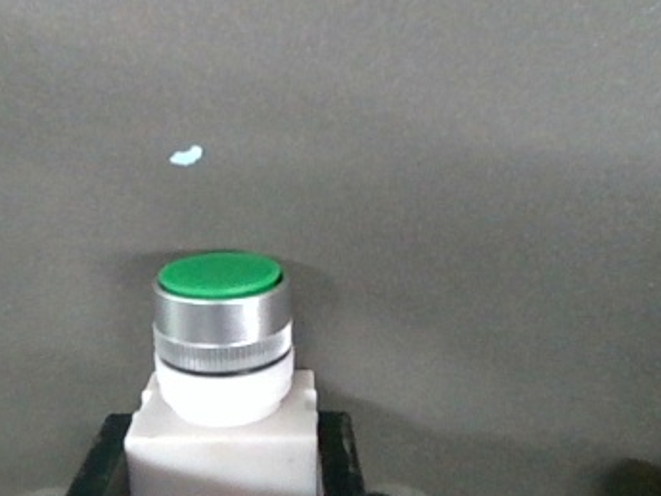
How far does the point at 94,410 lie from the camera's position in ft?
0.562

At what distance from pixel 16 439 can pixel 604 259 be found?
14.0 cm

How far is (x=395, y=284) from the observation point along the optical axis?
164mm

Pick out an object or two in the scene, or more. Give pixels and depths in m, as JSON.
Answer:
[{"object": "green button", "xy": [221, 336], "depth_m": 0.137}]

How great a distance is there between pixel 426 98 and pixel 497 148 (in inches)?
0.72

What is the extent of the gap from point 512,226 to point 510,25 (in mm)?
42

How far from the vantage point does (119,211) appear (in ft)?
0.516

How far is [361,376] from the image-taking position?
17.0 centimetres

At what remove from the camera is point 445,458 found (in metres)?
0.177

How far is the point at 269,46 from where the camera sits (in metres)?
0.148

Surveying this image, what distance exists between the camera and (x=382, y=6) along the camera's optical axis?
0.480ft

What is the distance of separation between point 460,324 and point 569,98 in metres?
0.053

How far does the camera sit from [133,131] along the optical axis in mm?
152

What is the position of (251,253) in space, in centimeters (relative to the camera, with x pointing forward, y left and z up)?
(16.1, 1.7, -0.1)

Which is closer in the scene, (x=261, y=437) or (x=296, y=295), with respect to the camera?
(x=261, y=437)

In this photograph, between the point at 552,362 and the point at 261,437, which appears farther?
the point at 552,362

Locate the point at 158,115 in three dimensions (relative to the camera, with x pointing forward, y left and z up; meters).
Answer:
(0.151, 0.036, 0.028)

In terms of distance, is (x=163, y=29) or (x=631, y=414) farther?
(x=631, y=414)
